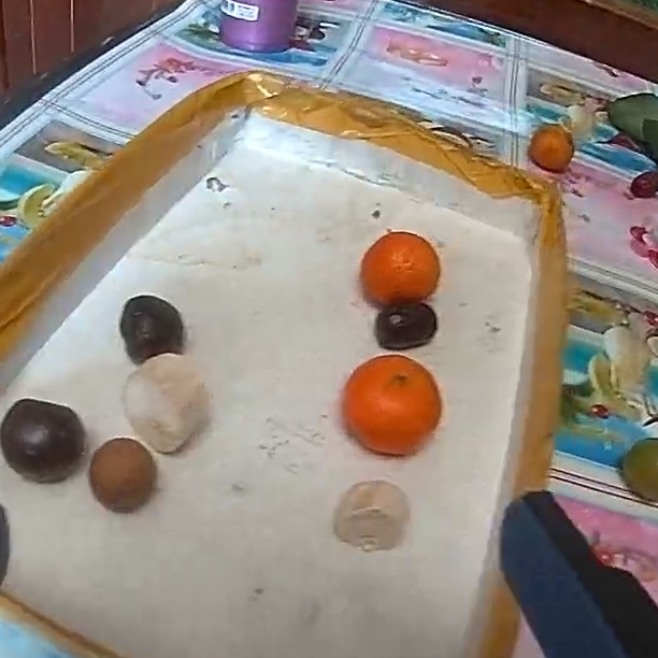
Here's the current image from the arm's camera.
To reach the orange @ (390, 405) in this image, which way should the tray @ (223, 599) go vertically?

Up.

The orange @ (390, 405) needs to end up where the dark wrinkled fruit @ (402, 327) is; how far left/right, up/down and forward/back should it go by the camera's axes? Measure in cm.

1.5 cm to the right / 2.5 cm up / 4.7 cm forward.

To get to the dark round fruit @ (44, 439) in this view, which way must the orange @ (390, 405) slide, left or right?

Left.

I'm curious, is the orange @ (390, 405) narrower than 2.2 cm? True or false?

False.

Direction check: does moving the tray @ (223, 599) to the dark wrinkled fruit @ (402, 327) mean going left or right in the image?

Right.

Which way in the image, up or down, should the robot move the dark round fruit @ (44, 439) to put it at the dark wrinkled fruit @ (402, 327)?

Up.

